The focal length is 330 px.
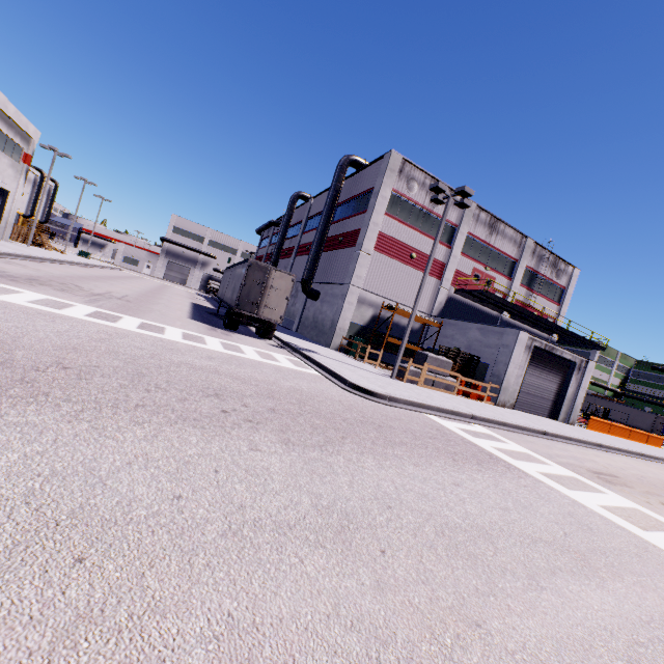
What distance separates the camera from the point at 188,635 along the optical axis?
1963 millimetres

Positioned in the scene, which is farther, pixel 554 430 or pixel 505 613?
pixel 554 430

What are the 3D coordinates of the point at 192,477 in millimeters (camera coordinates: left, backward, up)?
(1489, -3543, -1556)

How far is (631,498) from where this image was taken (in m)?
8.81

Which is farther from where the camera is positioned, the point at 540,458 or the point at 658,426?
the point at 658,426

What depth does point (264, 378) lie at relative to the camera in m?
9.30

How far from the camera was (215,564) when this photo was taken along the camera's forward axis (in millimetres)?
2521

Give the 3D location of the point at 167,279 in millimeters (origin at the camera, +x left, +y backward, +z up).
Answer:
(38665, -78062, 12319)

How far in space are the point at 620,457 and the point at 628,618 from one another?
18.2 m

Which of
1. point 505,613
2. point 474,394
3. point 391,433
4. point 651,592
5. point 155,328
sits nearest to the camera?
point 505,613

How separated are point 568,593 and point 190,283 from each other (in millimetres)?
85912

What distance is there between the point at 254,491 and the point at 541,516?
4.94 metres

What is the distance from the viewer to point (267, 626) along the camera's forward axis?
85.5 inches

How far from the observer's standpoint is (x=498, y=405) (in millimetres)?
20438

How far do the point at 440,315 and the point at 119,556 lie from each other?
92.0 feet

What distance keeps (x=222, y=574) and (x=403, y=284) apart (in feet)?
82.3

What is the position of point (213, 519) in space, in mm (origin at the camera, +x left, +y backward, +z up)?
(1077, -3010, -1698)

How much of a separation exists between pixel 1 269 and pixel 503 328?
2635cm

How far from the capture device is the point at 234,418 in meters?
5.60

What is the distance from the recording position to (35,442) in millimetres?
3305

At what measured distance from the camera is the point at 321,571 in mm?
2797

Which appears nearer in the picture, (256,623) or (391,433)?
(256,623)

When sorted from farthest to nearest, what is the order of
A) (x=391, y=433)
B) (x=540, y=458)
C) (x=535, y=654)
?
(x=540, y=458) → (x=391, y=433) → (x=535, y=654)
